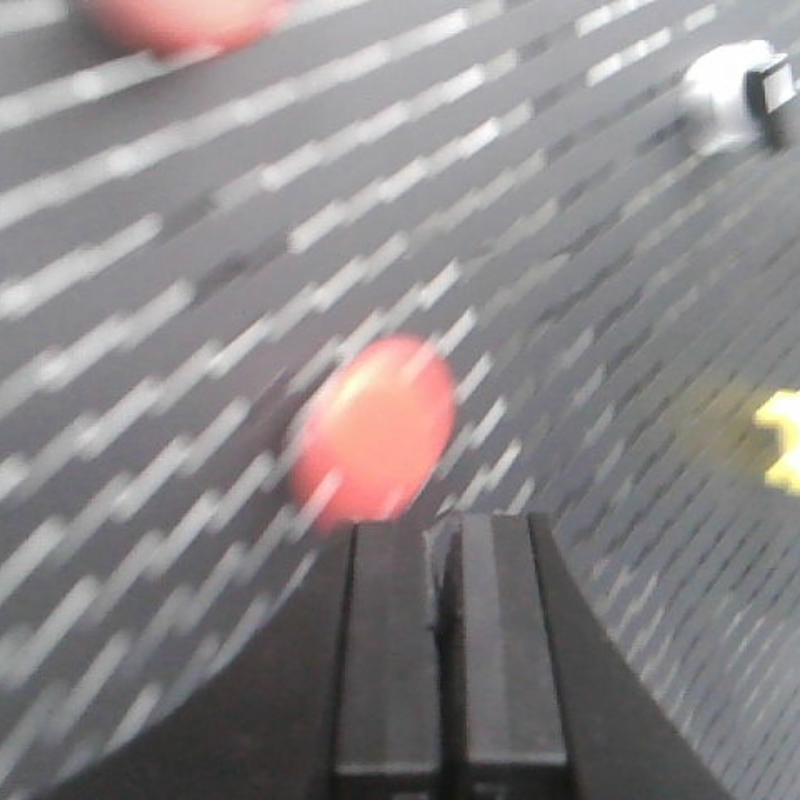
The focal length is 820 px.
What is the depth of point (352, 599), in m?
0.09
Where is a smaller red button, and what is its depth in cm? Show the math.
Pixel: (370, 440)
Edges: (323, 386), (422, 485)
Size in pixels = √((422 − 323)² + (485 − 386)²) = 140 px
Physical size ≈ 3.7 cm
Distance = focal length × physical size ÷ size in pixels = 820 × 3.7 ÷ 140 = 21.7 cm
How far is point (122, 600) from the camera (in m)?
0.18
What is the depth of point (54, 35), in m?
0.17
